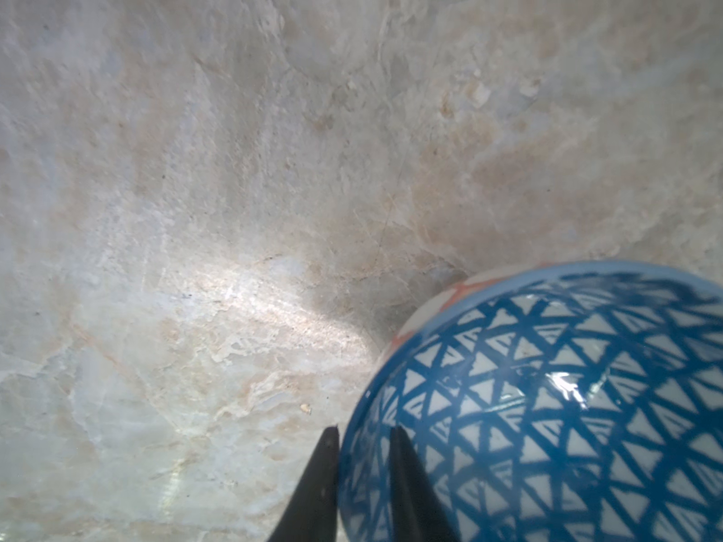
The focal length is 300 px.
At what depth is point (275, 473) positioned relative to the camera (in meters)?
0.15

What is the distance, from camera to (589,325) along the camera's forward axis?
0.348 feet

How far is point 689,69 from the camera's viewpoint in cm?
10.1

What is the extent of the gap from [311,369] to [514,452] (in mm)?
92

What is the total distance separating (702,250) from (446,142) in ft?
0.36

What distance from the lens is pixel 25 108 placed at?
0.11 meters

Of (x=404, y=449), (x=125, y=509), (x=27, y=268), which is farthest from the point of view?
(x=125, y=509)

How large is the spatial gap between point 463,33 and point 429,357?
106mm

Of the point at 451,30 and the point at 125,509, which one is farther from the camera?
the point at 125,509

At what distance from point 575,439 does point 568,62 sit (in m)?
0.13

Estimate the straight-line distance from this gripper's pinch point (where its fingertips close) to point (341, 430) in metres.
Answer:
0.06

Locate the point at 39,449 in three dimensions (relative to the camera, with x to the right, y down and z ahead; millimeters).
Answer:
(-162, 84, 153)

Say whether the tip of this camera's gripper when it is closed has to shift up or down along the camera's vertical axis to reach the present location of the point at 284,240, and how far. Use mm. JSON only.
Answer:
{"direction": "up", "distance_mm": 62}

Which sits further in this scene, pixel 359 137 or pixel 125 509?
pixel 125 509

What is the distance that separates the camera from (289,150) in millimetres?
110

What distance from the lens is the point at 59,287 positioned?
0.13 m

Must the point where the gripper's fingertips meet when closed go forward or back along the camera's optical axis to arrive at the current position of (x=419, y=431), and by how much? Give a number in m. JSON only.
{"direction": "forward", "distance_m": 0.029}

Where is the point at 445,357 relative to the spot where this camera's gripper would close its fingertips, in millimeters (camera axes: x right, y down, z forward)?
(34, -18, 27)

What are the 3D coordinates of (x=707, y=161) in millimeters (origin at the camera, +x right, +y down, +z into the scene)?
(125, -37, 109)

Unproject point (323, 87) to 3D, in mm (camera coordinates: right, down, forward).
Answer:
(-13, -59, 104)

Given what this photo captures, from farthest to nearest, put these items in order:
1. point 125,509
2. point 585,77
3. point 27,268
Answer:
point 125,509 → point 27,268 → point 585,77

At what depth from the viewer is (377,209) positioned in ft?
0.38

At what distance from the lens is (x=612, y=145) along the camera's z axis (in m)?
0.11

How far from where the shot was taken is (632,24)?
0.10 m

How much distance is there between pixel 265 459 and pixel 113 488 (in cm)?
8.4

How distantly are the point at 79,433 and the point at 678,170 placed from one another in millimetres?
280

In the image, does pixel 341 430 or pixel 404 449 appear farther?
pixel 341 430
